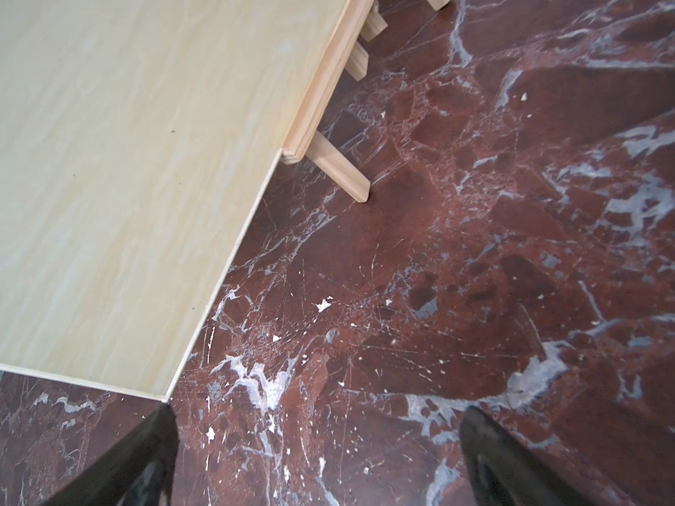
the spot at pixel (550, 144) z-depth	7.4in.
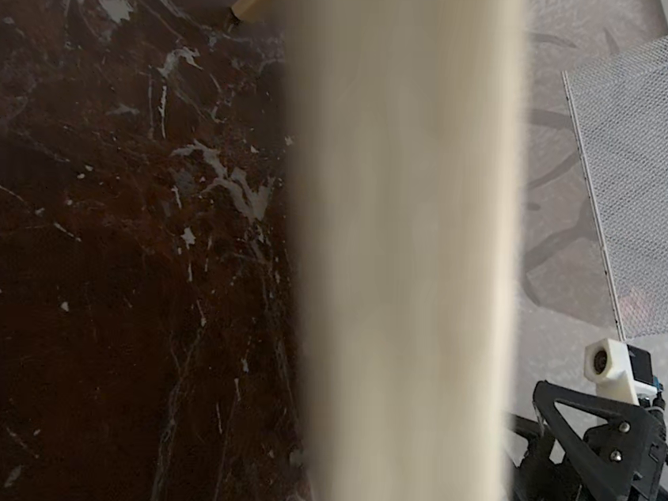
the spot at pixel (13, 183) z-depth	9.6in.
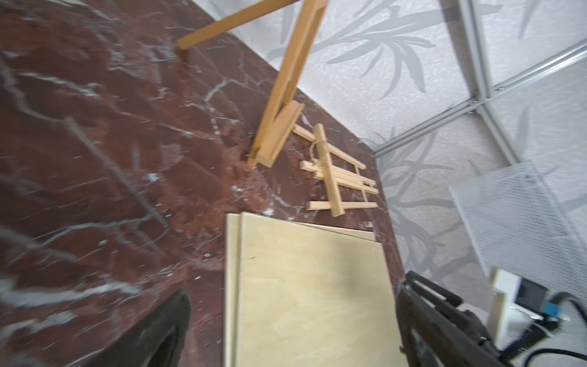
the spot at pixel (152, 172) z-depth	9.7in.
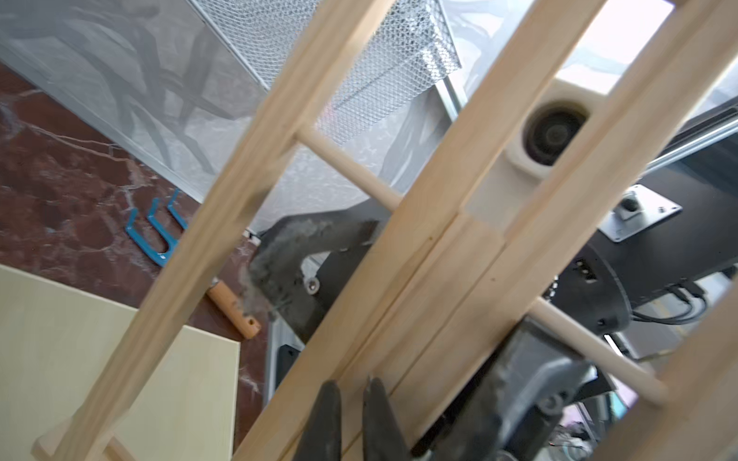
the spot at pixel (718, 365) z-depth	3.6in.
